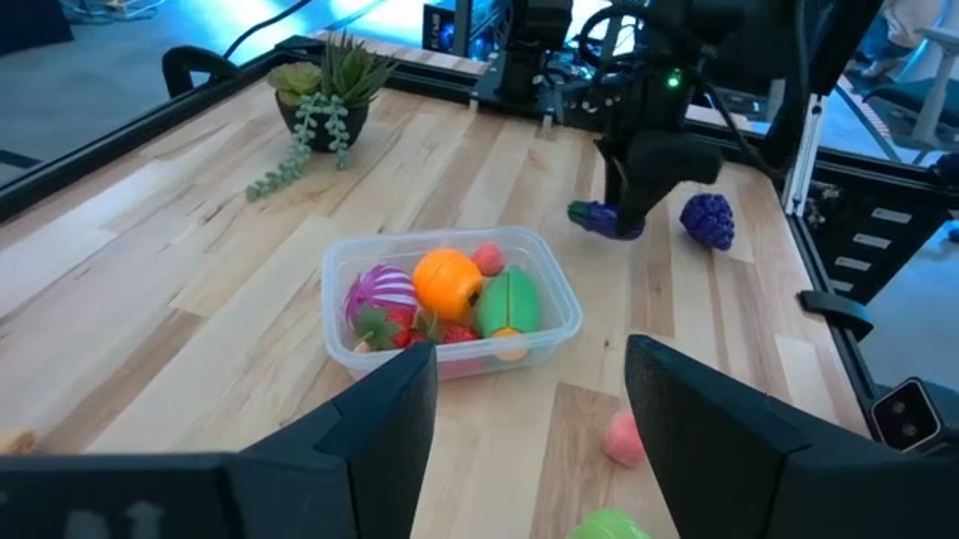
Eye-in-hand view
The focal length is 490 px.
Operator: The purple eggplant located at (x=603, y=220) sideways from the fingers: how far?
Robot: 101mm to the right
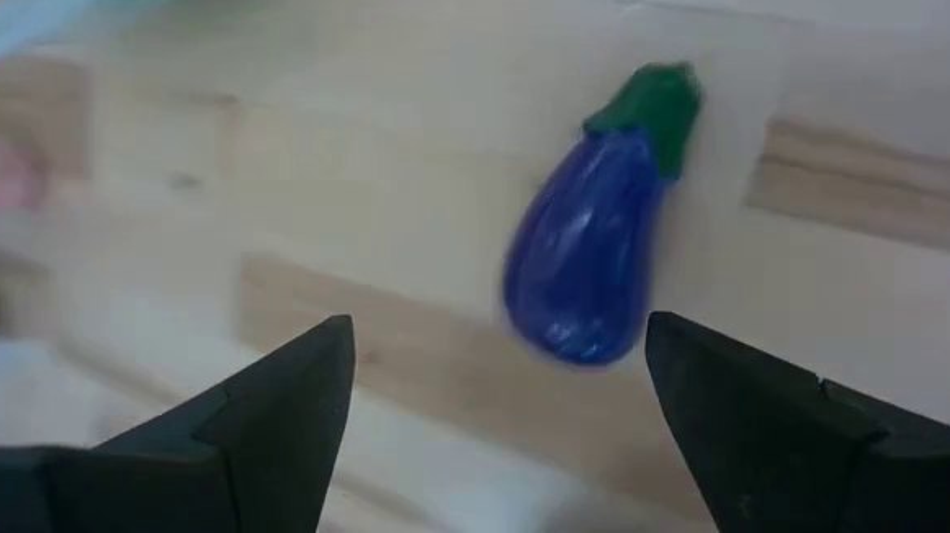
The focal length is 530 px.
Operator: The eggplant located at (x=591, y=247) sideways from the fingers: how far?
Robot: 20mm to the right
